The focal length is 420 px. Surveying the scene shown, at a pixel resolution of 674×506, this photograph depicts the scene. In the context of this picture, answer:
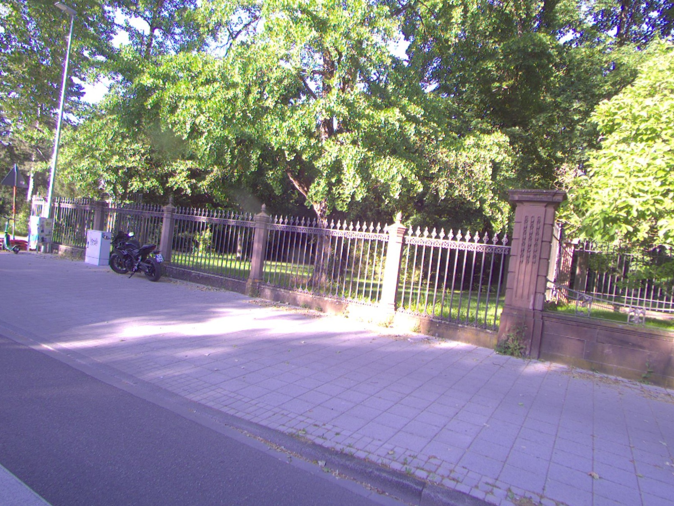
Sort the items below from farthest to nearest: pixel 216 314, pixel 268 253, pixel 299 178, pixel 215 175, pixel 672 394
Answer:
pixel 215 175 → pixel 299 178 → pixel 268 253 → pixel 216 314 → pixel 672 394

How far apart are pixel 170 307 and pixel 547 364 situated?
697 cm

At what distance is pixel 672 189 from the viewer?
4.92 m

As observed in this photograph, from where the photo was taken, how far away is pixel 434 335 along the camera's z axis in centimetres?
780

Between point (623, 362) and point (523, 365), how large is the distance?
1.49 m

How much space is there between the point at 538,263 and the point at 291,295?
17.5 feet

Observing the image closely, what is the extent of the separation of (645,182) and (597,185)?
1.17 metres

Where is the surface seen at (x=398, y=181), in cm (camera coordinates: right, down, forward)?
(129, -142, 868)

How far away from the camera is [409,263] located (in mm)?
8289

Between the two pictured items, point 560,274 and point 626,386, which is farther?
point 560,274

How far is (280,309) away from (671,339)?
22.5ft

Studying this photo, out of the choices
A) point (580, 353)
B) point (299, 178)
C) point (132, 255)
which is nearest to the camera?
point (580, 353)

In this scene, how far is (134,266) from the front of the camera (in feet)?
35.9

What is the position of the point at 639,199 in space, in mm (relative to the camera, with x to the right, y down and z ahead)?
(3930, -664, 5317)

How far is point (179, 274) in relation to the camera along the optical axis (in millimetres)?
11880

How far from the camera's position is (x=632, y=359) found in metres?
6.15

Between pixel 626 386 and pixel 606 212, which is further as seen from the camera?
pixel 626 386

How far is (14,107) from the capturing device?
23.8 m

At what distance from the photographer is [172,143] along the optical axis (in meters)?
12.3

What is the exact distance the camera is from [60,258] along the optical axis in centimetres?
1428

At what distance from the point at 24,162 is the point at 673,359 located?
9339 centimetres

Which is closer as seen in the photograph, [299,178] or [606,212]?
[606,212]

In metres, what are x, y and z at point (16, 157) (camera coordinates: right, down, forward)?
(-57.87, -16.50, 77.13)
